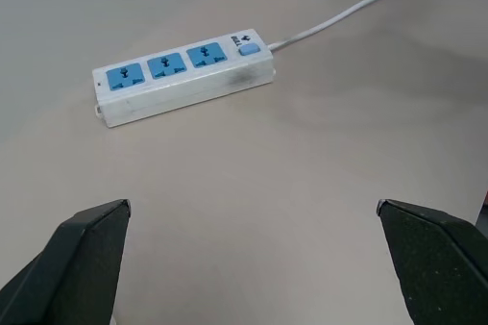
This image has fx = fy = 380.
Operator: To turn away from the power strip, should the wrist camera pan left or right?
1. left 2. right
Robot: 2. right
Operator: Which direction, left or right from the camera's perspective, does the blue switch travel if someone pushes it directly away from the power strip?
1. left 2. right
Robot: 2. right
